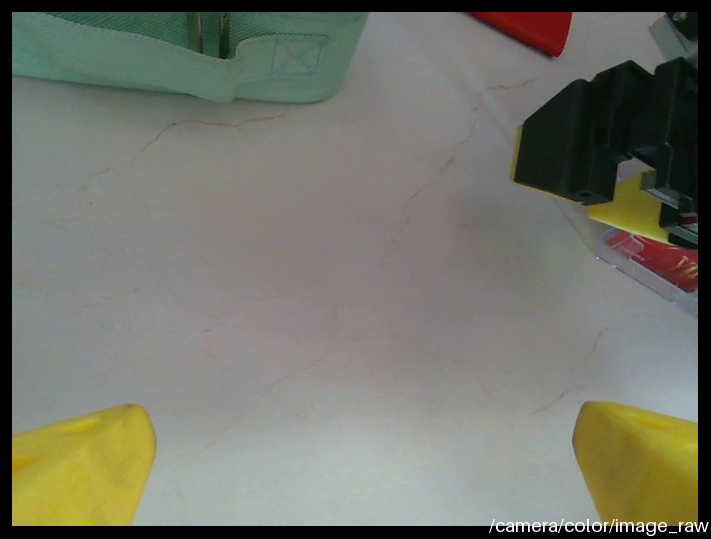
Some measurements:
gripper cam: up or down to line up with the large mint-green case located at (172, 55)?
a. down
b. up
b.
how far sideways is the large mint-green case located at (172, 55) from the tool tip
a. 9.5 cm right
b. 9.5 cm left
b.
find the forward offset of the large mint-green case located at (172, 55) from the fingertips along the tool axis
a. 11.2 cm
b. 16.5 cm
b.
